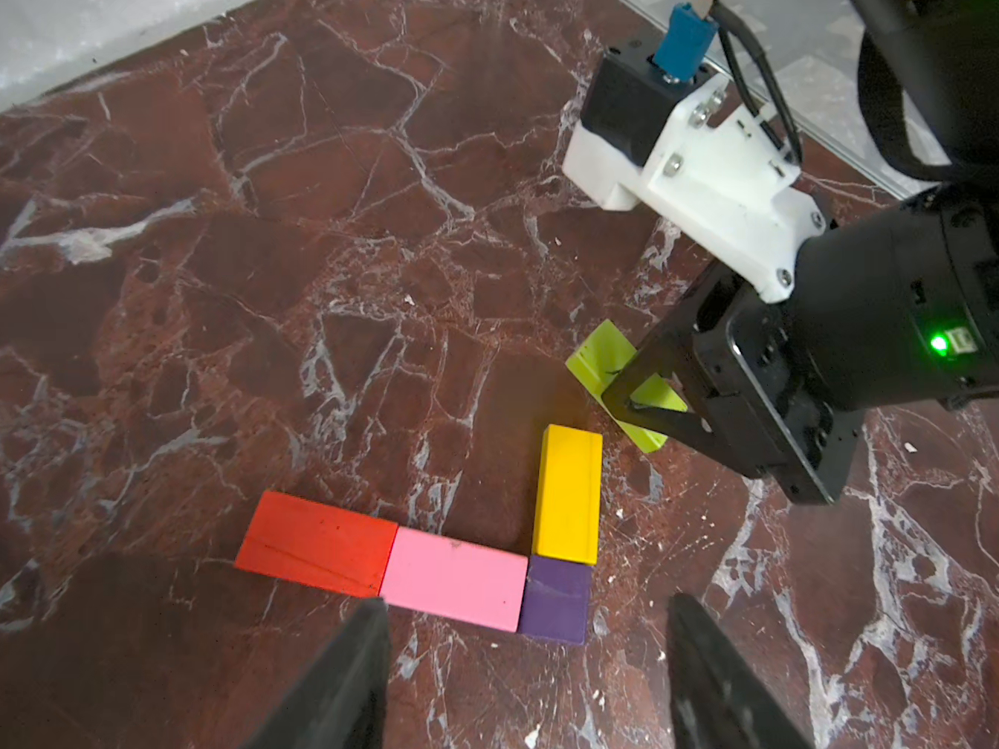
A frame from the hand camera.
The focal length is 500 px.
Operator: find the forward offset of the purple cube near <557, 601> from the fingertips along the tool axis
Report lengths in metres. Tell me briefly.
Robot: 0.086 meters more.
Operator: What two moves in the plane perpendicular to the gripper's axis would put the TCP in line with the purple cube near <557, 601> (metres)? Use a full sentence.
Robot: It's 0.013 meters right and 0.109 meters down in the gripper's frame.
